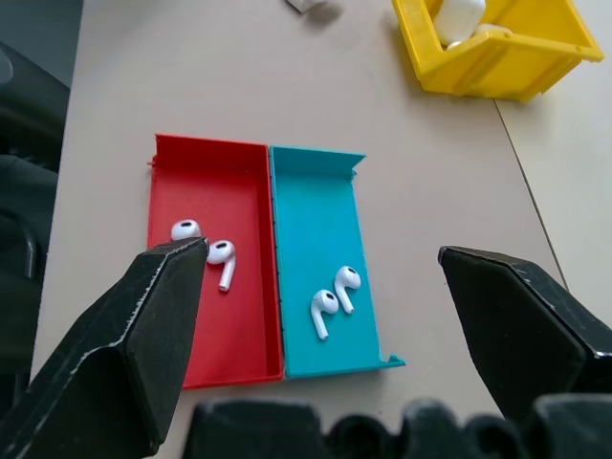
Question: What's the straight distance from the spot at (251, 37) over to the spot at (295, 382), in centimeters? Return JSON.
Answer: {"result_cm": 28.9}

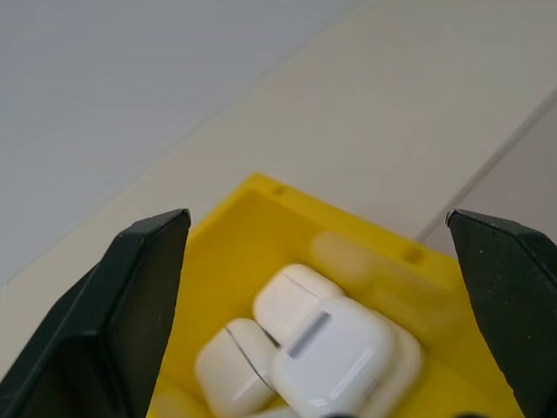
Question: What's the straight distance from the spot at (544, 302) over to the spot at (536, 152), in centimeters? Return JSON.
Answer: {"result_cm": 21.2}

